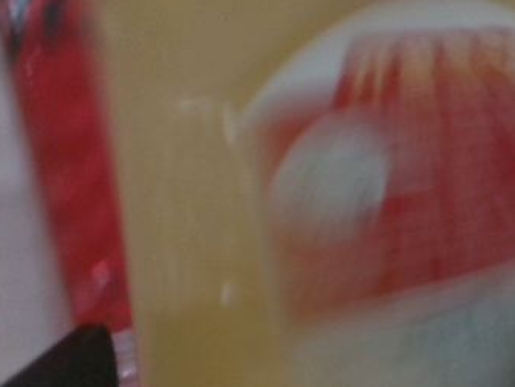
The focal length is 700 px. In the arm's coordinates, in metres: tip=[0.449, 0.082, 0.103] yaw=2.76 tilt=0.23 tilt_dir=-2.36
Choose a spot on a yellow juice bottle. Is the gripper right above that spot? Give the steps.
Yellow juice bottle: pixel (336, 208)
Spot straight below the gripper: (298, 248)
Error right in the image ≈ 0.012 m
Error up in the image ≈ 0.011 m
Image right, in the arm's axes = (cos(yaw), sin(yaw)) = (cos(2.76), sin(2.76)) = (-0.928, 0.372)
Image up, in the arm's axes = (-sin(yaw), cos(yaw)) = (-0.372, -0.928)
Move = error right × image right + error up × image up = 0.012 × (-0.928, 0.372) + 0.011 × (-0.372, -0.928) = (-0.015, -0.006) m
Goal = tip + move = (0.449, 0.082) + (-0.015, -0.006) = (0.434, 0.076) m
Distance to move = √((-0.015)² + (-0.006)²) = 0.016 m
Lined up (within 0.02 m)? 0.016 < 0.02, so yes
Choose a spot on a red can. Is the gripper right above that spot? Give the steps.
Red can: pixel (42, 115)
Spot straight below the gripper: (298, 248)
Error right in the image ≈ -0.068 m
Error up in the image ≈ 0.041 m
Image right, in the arm's axes = (cos(yaw), sin(yaw)) = (cos(2.76), sin(2.76)) = (-0.928, 0.372)
Image up, in the arm's axes = (-sin(yaw), cos(yaw)) = (-0.372, -0.928)
Move = error right × image right + error up × image up = -0.068 × (-0.928, 0.372) + 0.041 × (-0.372, -0.928) = (0.048, -0.063) m
Goal = tip + move = (0.449, 0.082) + (0.048, -0.063) = (0.497, 0.019) m
Distance to move = √(0.048² + (-0.063)²) = 0.079 m
Lined up (within 0.02 m)? 0.079 ≥ 0.02, so no
